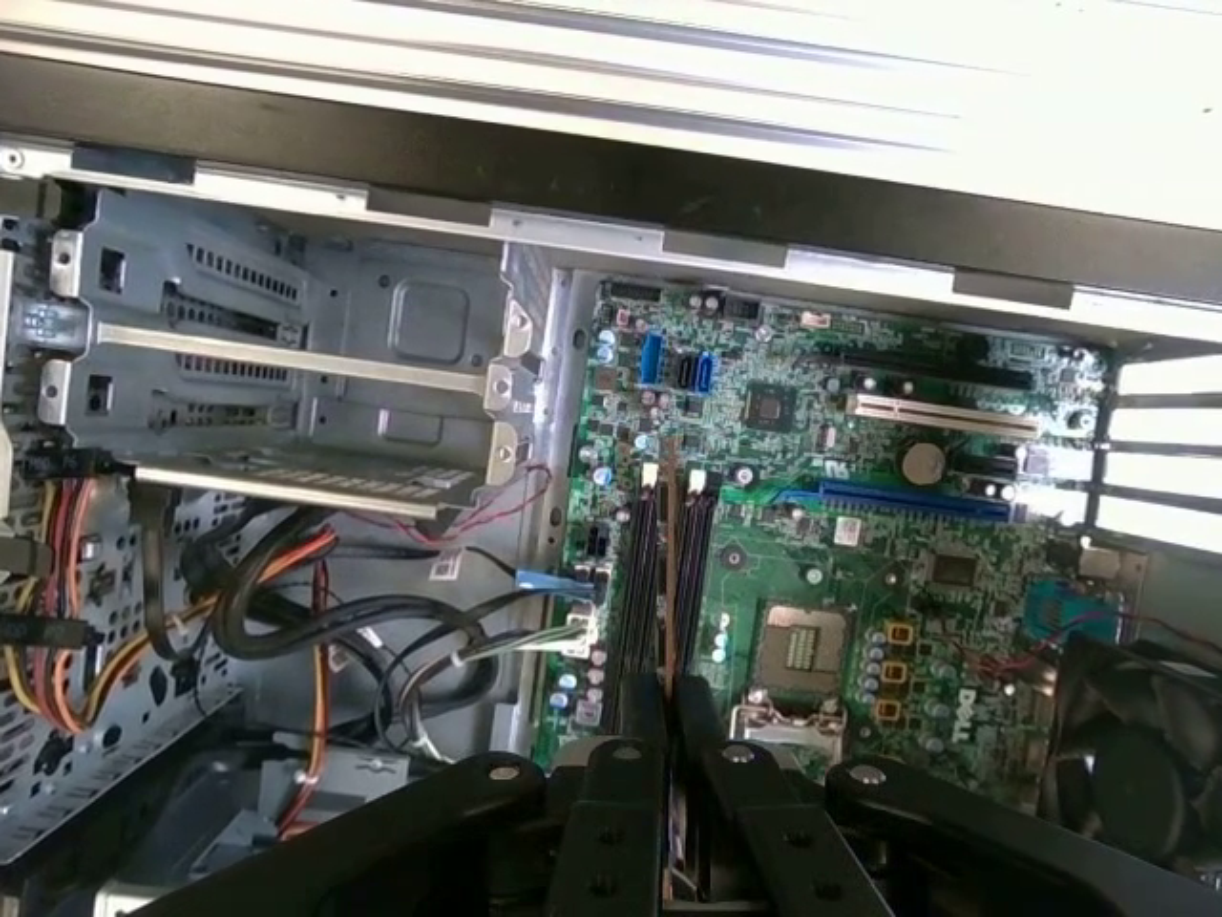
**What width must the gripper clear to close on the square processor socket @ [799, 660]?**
Approx. 41 mm.

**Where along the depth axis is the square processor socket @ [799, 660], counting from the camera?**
Approx. 355 mm.

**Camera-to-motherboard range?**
Approx. 351 mm.

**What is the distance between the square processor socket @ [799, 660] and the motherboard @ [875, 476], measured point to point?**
Approx. 93 mm.

